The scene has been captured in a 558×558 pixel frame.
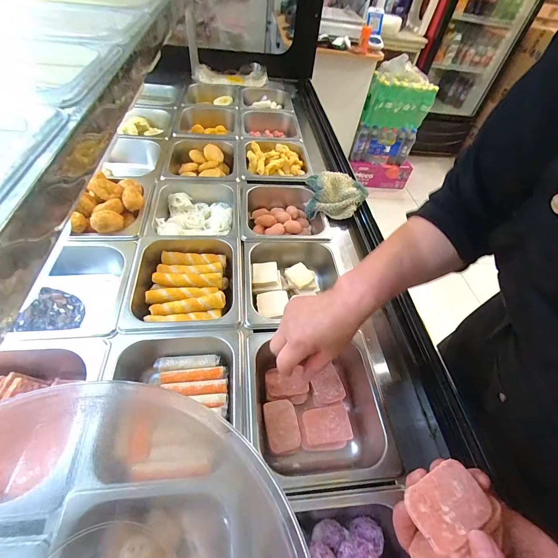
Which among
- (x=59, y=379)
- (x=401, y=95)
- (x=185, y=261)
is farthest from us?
(x=401, y=95)

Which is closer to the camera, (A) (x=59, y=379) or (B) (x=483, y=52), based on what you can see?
(A) (x=59, y=379)

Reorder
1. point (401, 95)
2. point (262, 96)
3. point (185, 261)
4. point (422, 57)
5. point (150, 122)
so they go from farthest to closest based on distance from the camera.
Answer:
point (422, 57) > point (401, 95) > point (262, 96) > point (150, 122) > point (185, 261)

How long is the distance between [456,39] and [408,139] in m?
0.744

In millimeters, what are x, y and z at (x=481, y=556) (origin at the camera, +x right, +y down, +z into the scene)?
(133, 182, 195)

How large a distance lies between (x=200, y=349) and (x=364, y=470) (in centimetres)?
23.8

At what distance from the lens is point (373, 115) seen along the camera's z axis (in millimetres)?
1714

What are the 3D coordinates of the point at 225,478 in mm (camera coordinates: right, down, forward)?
(-51, 190, 283)

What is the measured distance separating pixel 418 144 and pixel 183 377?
2.434 m

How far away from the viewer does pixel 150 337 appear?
1.232 feet

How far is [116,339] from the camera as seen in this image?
374 mm

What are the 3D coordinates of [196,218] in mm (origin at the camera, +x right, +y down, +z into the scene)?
(-159, -118, 574)

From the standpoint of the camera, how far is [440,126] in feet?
7.398

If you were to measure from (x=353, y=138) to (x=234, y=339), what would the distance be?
1893mm

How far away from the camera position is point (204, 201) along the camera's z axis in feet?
2.018

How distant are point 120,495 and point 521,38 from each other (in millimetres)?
2862

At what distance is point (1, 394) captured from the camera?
0.347 m

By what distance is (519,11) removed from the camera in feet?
6.009

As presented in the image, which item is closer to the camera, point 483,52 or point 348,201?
point 348,201

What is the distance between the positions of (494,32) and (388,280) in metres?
2.660

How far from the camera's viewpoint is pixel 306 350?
302 millimetres

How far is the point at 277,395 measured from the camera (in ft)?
1.260

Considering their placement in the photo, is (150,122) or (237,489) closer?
(237,489)
